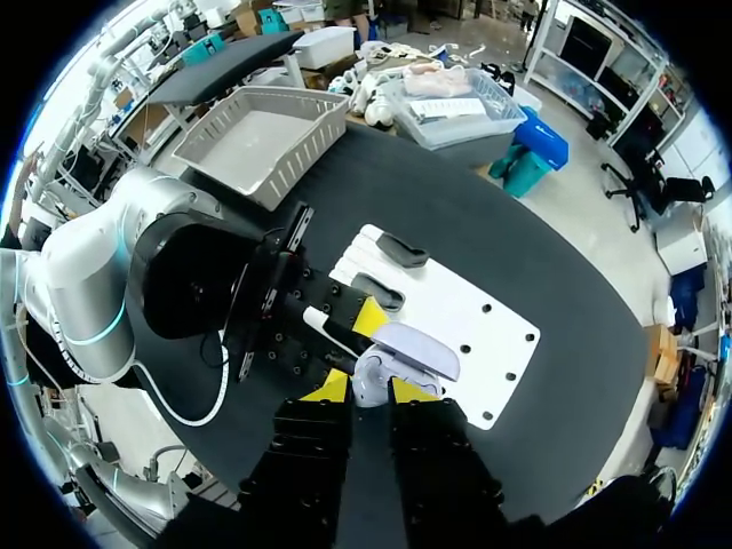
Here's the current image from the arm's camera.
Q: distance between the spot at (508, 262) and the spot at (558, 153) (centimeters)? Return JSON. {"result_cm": 103.0}
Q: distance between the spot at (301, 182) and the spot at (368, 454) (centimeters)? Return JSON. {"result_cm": 43.0}
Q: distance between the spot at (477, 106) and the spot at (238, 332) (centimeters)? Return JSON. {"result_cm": 79.4}
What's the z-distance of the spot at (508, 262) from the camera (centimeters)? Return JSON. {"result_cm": 31.3}
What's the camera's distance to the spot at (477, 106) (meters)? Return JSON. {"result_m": 0.519}
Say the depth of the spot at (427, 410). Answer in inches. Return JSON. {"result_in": 3.2}
